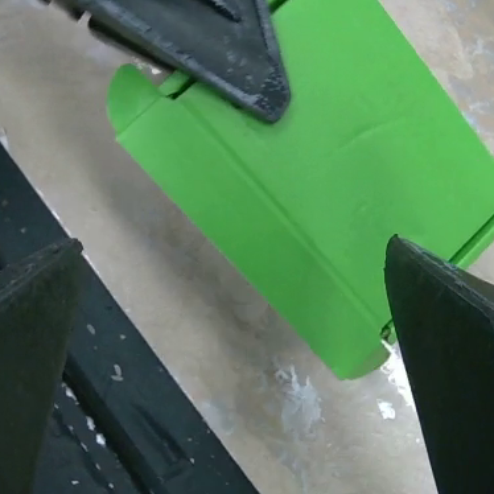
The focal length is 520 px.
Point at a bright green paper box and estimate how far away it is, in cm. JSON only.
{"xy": [371, 159], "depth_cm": 19.7}
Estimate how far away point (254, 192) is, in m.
0.187
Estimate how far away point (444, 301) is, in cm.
10.6
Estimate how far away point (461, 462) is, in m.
0.099
